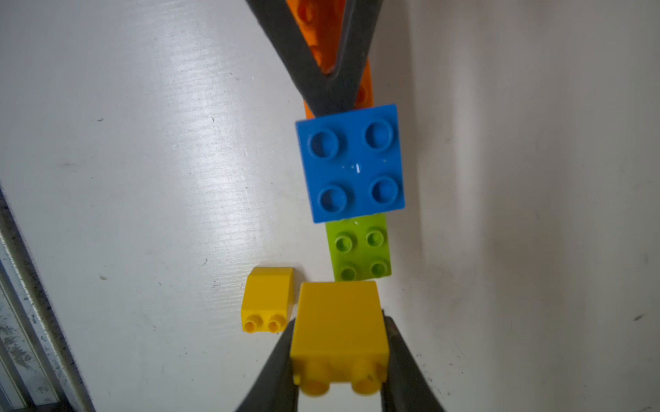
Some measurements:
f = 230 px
Width-wise, the yellow brick comes in at 32 millimeters.
From where the picture was taken, the yellow brick is about 83 millimeters away.
